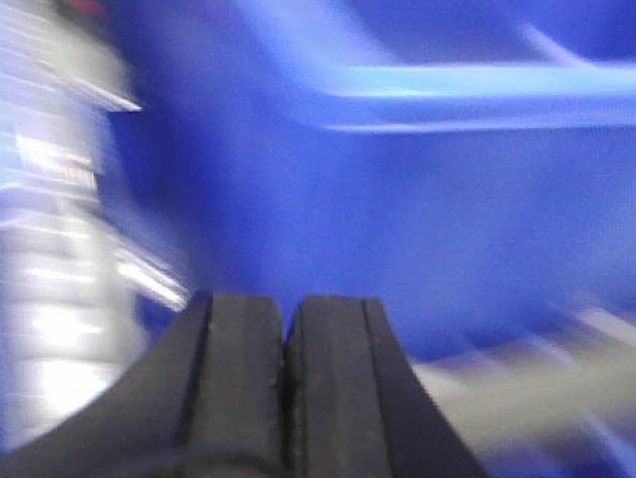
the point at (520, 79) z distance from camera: 28 centimetres.
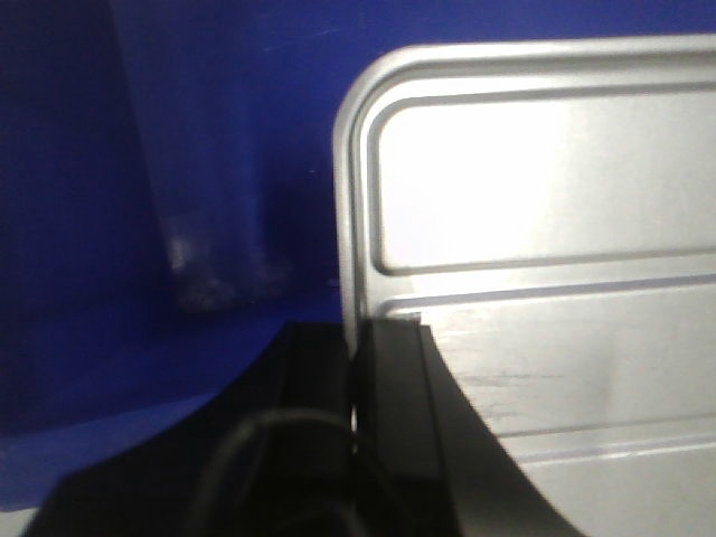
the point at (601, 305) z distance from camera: 13 centimetres.
